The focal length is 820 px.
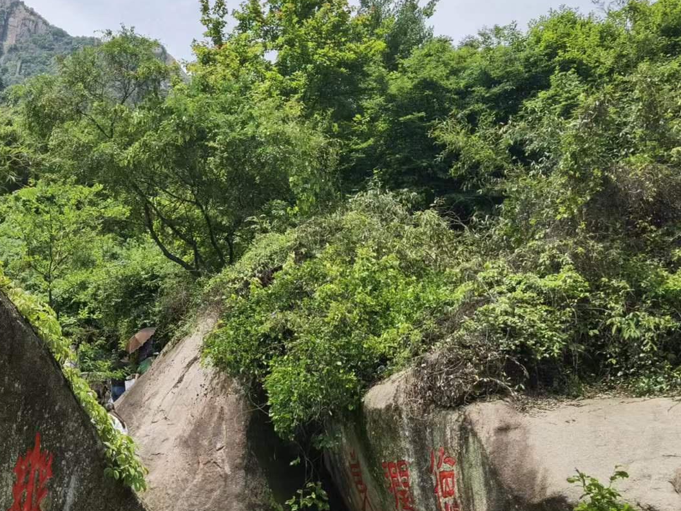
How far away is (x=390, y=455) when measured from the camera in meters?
9.36

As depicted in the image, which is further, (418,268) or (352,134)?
(352,134)

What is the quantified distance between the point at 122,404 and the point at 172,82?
6.50 meters

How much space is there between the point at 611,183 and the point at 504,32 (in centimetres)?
1259

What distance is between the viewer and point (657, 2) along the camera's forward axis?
62.3ft

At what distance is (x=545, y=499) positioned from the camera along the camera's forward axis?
7.02m

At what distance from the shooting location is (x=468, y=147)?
1391cm

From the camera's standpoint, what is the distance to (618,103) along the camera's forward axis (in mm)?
10583

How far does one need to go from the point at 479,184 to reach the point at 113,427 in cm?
1181

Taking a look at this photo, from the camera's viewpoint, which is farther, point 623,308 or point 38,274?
point 38,274

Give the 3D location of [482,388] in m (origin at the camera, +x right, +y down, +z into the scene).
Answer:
(1.43, 1.35, 8.39)

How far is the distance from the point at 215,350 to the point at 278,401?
5.35 feet

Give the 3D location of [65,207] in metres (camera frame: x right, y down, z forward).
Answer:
(-4.74, -0.84, 13.79)

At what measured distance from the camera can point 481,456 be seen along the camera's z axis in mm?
7785

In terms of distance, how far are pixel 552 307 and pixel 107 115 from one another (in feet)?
29.7

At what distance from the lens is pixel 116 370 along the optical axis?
614 inches

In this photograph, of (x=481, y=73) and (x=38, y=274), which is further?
(x=481, y=73)

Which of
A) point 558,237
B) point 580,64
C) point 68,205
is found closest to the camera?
point 558,237

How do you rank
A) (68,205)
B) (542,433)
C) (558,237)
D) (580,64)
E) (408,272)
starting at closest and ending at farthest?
1. (542,433)
2. (558,237)
3. (408,272)
4. (68,205)
5. (580,64)

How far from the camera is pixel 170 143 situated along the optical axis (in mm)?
13650

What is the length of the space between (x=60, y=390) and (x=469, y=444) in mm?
4233

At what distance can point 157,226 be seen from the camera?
15592 millimetres

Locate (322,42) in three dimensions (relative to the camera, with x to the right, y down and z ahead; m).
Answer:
(-0.51, -5.54, 21.81)
